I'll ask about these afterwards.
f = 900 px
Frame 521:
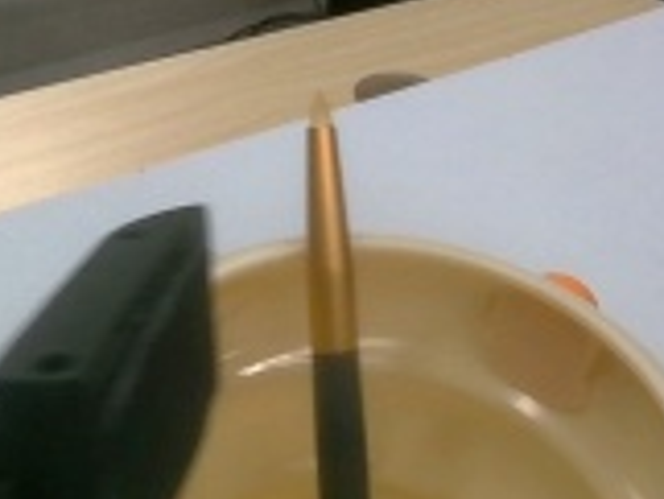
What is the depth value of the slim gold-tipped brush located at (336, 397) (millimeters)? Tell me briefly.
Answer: 126mm, roughly.
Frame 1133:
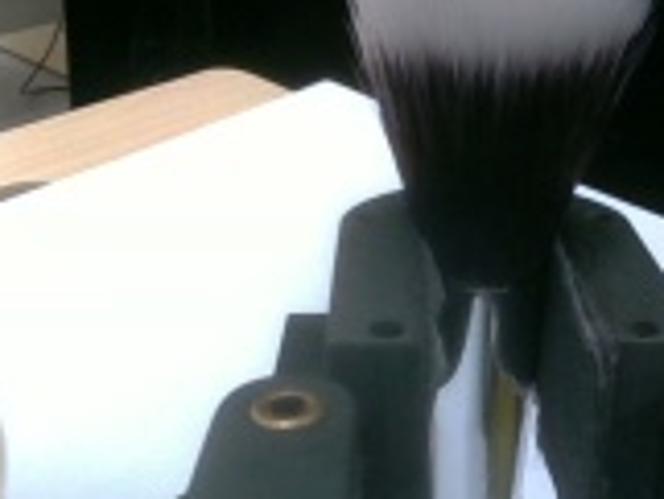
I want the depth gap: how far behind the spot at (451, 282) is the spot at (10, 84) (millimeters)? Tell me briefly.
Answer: 2002mm, approximately.
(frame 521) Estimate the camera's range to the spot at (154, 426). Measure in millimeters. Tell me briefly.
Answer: The spot at (154, 426) sits about 82mm away.
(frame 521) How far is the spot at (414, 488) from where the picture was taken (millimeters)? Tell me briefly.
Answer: That's 168mm.
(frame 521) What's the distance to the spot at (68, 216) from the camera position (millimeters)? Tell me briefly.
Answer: The camera is 299mm from the spot at (68, 216).
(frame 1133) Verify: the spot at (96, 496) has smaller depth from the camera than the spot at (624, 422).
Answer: No.
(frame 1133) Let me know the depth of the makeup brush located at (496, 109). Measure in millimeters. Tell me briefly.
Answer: 77mm or so.
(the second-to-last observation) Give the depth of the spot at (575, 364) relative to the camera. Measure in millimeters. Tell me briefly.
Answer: Around 141mm.
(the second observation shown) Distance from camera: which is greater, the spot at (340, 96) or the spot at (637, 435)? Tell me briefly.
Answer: The spot at (340, 96) is further away.
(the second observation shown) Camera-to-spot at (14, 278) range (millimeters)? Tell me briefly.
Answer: Roughly 426mm.
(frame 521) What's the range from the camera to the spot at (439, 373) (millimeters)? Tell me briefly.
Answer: 158mm, roughly.
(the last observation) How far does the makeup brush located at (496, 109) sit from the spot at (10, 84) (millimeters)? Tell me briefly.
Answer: About 2180mm, straight-line.
